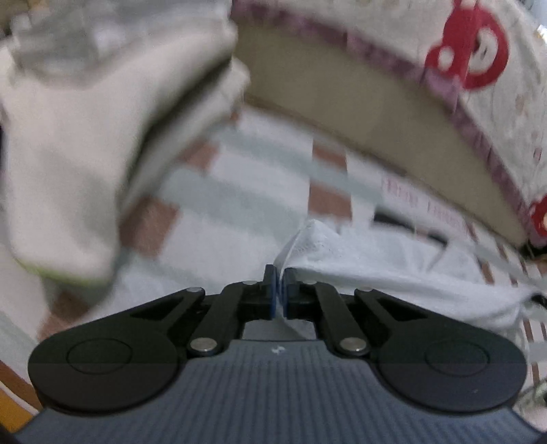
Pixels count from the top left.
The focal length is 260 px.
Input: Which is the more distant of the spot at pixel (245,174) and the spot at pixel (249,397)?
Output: the spot at pixel (245,174)
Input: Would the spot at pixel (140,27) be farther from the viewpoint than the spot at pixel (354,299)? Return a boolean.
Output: true
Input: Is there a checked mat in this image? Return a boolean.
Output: true
